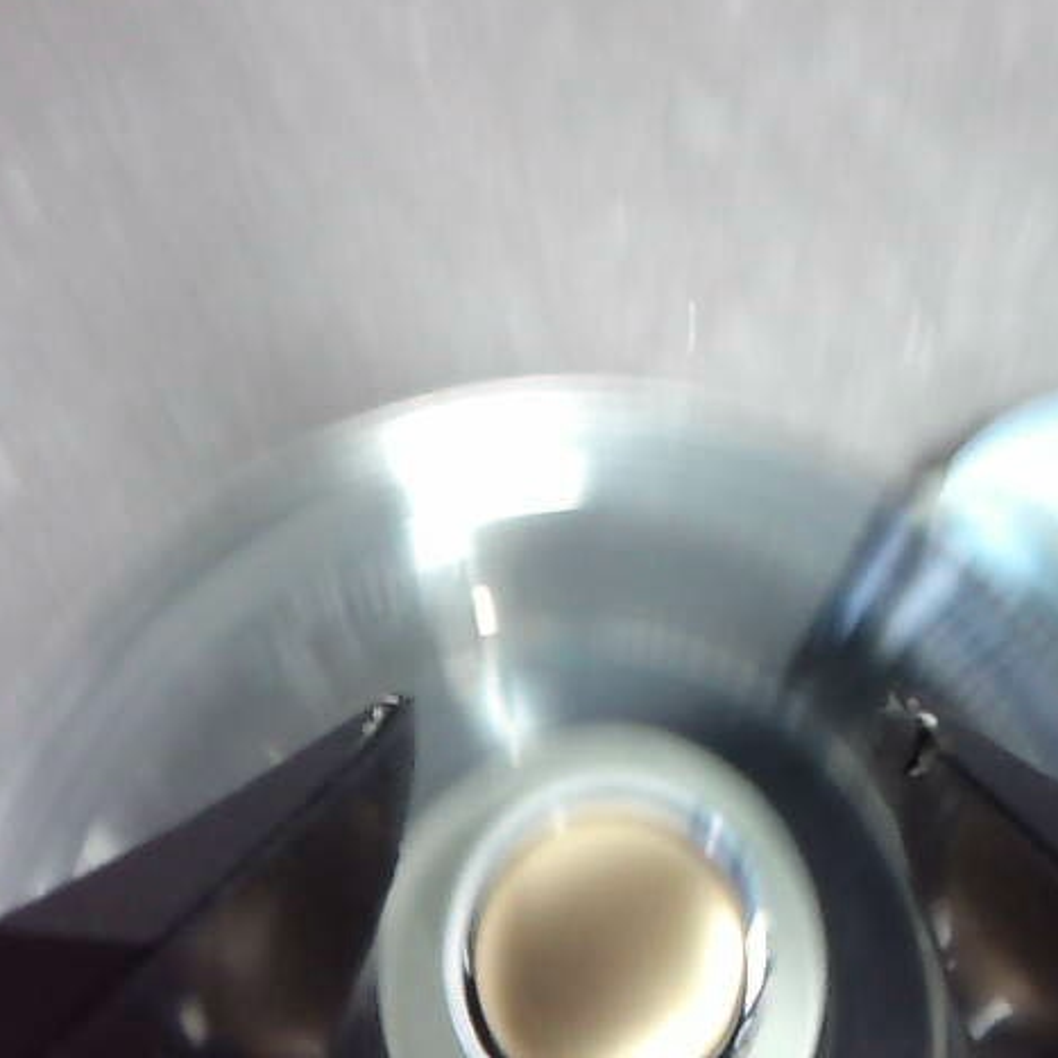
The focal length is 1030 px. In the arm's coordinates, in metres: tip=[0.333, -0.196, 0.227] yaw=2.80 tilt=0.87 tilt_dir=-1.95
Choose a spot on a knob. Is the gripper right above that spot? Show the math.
Knob: pixel (599, 948)
Going straight down, the gripper lands at: (640, 784)
Gap right in the picture ≈ -0.006 m
Gap up in the picture ≈ -0.024 m
Picture right, in the arm's axes = (cos(yaw), sin(yaw)) = (cos(2.80), sin(2.80)) = (-0.942, 0.335)
Picture up, in the arm's axes = (-sin(yaw), cos(yaw)) = (-0.335, -0.942)
Move = gap right × picture right + gap up × picture up = -0.006 × (-0.942, 0.335) + (-0.024) × (-0.335, -0.942) = (0.014, 0.021) m
Target = tip + move = (0.333, -0.196) + (0.014, 0.021) = (0.347, -0.175) m
Length of the move = √(0.014² + 0.021²) = 0.025 m
Lined up (within 0.02 m)? 0.025 ≥ 0.02, so no
